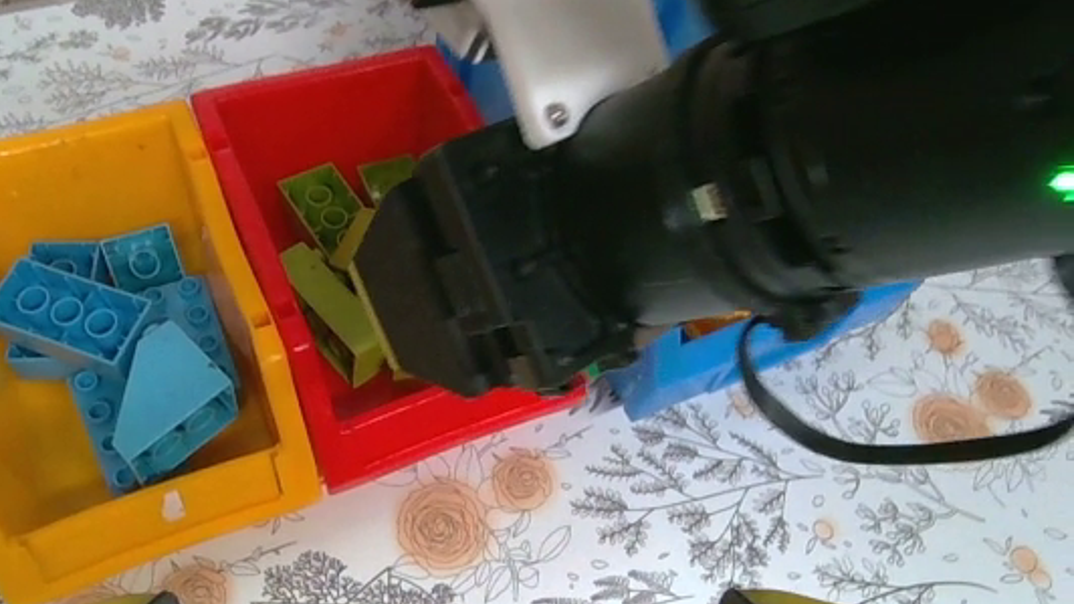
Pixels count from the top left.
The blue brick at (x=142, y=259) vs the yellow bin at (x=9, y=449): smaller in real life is the blue brick.
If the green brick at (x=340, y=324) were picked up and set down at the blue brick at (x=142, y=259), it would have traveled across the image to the left.
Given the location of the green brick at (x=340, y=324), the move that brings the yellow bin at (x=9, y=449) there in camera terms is 4.9 in to the right, 1.9 in up and 1.6 in forward.
